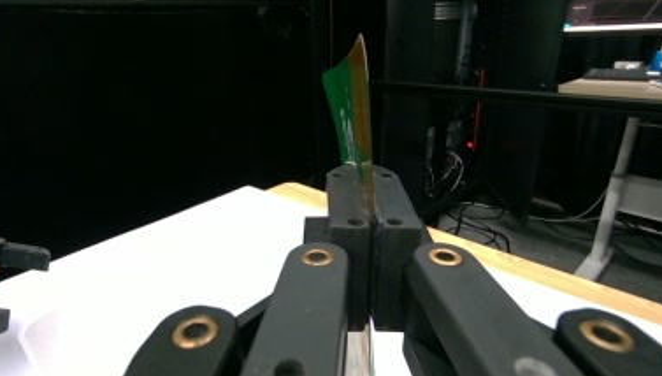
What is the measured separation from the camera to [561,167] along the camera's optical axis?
1.911m

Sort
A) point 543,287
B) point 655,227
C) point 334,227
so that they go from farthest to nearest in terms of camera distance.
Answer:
point 655,227, point 543,287, point 334,227

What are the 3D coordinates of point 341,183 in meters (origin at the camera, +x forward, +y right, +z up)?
(0.107, 0.003, 0.001)

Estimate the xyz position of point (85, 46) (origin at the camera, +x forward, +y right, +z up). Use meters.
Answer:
(1.047, -0.689, 0.396)

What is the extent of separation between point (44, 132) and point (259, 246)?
885 mm

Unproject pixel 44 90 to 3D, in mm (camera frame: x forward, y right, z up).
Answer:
(1011, -775, 264)

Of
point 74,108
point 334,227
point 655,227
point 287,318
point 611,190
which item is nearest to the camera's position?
point 287,318

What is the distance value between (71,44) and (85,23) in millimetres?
70

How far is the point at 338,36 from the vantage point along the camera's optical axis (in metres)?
1.528

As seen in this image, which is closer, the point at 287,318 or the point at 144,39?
the point at 287,318

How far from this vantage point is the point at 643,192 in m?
1.373

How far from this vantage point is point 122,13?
42.60 inches

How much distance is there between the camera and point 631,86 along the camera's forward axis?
1.035m

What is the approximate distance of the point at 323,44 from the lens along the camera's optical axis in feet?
4.984

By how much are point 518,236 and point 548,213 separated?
0.968ft

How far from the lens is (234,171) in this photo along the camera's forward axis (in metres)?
1.521

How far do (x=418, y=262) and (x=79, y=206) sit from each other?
134.0cm

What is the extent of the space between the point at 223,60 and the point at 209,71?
68 millimetres

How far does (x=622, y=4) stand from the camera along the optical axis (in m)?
1.388

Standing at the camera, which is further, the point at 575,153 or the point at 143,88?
the point at 575,153

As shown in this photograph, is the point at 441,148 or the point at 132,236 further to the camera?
the point at 441,148

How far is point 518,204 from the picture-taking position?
1.681 metres

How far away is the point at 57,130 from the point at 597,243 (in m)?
1.899
